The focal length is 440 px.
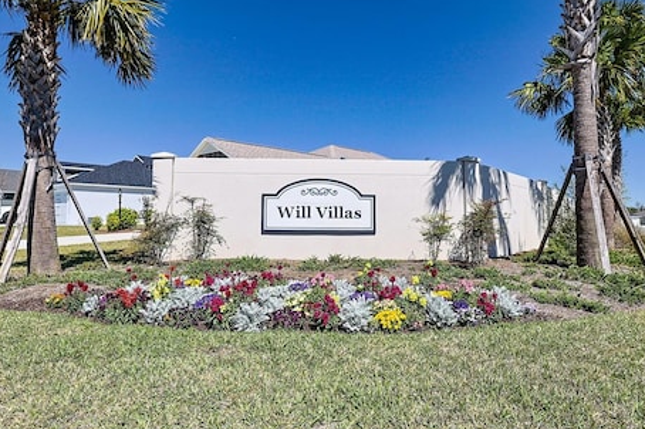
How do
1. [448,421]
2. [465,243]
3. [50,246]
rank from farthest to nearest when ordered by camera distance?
[465,243] > [50,246] > [448,421]

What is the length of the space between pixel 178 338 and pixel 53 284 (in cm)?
368

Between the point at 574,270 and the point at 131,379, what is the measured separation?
24.9 ft

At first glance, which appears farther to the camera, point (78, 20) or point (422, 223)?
point (422, 223)

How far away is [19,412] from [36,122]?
21.0ft

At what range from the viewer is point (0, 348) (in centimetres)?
400

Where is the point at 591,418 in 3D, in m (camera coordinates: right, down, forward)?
(1.62, 1.22, 2.79)

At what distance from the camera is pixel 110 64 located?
849cm

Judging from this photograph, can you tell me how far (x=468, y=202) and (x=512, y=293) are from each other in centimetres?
447

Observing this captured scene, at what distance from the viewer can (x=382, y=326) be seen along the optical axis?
4.67 meters

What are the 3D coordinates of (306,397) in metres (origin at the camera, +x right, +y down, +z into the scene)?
(-0.11, 1.20, 3.03)

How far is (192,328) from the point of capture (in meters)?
4.80

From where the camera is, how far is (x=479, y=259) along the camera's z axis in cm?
943

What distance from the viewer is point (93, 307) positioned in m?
5.26

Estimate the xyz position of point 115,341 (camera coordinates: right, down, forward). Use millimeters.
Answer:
(-1952, 1190, 4230)

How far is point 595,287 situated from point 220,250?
7267 mm

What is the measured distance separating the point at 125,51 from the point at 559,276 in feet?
28.6

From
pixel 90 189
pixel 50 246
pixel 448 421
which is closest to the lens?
pixel 448 421

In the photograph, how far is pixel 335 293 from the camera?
5501 millimetres

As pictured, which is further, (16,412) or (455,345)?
(455,345)

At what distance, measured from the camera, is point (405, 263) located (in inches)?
377

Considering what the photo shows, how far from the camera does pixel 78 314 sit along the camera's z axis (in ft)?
17.5

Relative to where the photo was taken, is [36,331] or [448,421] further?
[36,331]
